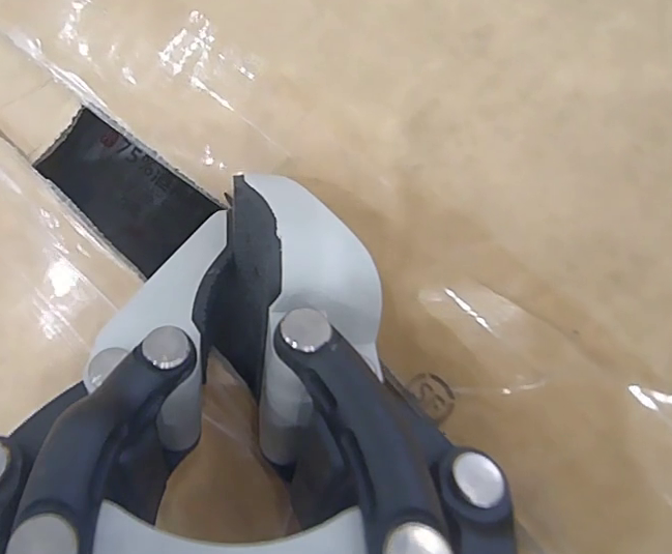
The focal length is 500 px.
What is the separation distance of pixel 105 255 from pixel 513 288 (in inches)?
4.34

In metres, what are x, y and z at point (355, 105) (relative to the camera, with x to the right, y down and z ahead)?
(0.005, -0.046, 0.134)

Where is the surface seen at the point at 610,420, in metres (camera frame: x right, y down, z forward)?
(0.060, 0.032, 0.124)

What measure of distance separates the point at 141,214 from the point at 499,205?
9.8 cm

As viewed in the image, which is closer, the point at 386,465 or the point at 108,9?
the point at 386,465

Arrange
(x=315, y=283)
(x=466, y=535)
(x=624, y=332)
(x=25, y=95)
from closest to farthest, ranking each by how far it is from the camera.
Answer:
(x=466, y=535), (x=315, y=283), (x=624, y=332), (x=25, y=95)

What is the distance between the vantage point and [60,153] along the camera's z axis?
143mm

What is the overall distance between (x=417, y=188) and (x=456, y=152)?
1.3 cm

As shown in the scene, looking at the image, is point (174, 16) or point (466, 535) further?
point (174, 16)

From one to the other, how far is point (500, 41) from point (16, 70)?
0.500 feet

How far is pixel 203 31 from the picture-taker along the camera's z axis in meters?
0.14

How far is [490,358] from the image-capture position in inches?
4.98

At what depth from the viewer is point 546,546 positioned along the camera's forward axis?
0.405ft

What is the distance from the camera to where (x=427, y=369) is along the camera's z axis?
0.13 meters

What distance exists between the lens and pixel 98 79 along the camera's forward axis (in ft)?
0.47

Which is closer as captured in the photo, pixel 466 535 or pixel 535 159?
pixel 466 535

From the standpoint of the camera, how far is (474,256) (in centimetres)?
12.8

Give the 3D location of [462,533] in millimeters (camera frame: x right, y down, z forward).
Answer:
(16, 34, 73)

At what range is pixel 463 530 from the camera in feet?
0.24

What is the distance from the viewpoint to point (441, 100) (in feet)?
0.43

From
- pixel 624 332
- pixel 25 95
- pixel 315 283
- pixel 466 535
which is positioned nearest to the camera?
pixel 466 535

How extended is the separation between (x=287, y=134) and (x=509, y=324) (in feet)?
0.24
